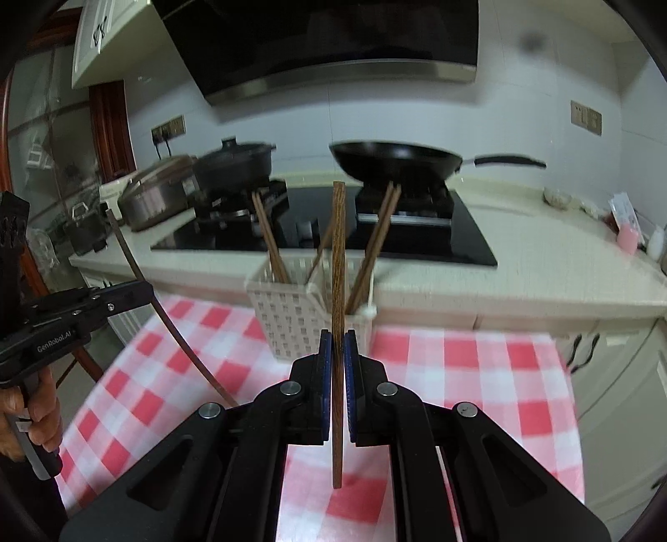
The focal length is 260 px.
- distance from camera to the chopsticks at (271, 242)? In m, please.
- The chopsticks at (271, 242) sits 0.350 metres from the camera.
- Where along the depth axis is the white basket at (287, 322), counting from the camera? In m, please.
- In camera coordinates, the white basket at (287, 322) has a depth of 0.318 metres.
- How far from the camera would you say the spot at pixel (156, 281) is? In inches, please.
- The range from the camera to the spot at pixel (156, 281) is 21.3 inches.
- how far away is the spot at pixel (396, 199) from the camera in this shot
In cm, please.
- The distance between the lens and the spot at pixel (396, 199) is 29.7 centimetres.
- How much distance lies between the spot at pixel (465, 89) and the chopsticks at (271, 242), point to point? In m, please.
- The direct distance between the spot at pixel (465, 89) and the chopsticks at (271, 242) works out to 0.783 metres.
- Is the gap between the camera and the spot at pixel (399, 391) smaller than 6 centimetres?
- No
